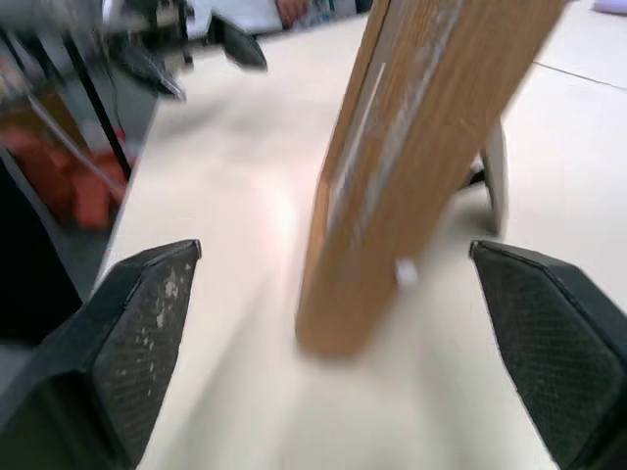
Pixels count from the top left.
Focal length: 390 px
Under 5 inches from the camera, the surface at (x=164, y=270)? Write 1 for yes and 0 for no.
1
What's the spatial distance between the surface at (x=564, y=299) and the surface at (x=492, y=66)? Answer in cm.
5.1 centimeters.
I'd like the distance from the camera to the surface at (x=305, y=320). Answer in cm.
13.2 centimeters.
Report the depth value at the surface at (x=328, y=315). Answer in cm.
12.6 centimeters.
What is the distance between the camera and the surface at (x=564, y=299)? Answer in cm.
6.7 centimeters.
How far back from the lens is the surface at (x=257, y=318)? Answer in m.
0.172 meters.
